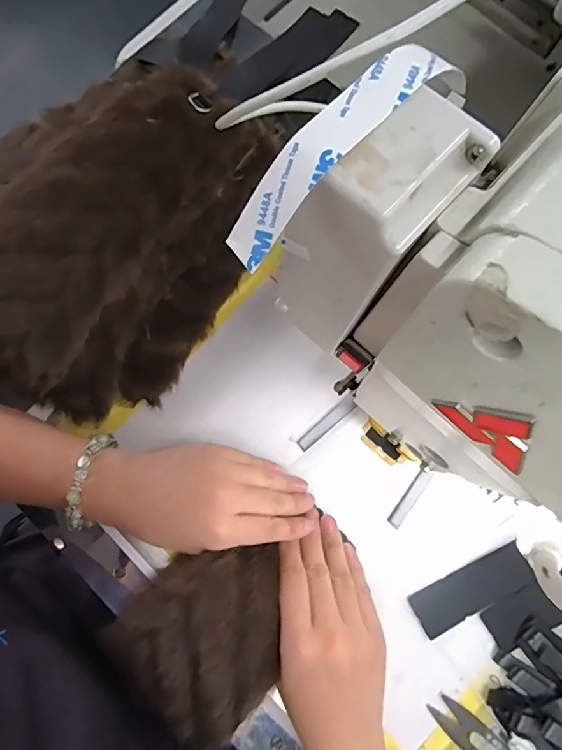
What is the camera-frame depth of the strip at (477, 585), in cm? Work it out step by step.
Opposite edges: (417, 618), (522, 558)
Physical span parallel to the image plane ≈ 8.8 cm
Apparent span = √((522 − 417)² + (618 − 558)²) = 121 px
Focal length ≈ 460 px
Distance from the camera = focal length × physical span ÷ apparent span = 460 × 8.8 ÷ 121 = 33.5 cm
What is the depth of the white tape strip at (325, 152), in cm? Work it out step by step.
Opposite edges: (226, 242), (443, 59)
Physical span parallel to the image plane ≈ 9.1 cm
Apparent span = √((443 − 226)² + (242 − 59)²) = 284 px
Distance from the camera = focal length × physical span ÷ apparent span = 460 × 9.1 ÷ 284 = 14.7 cm
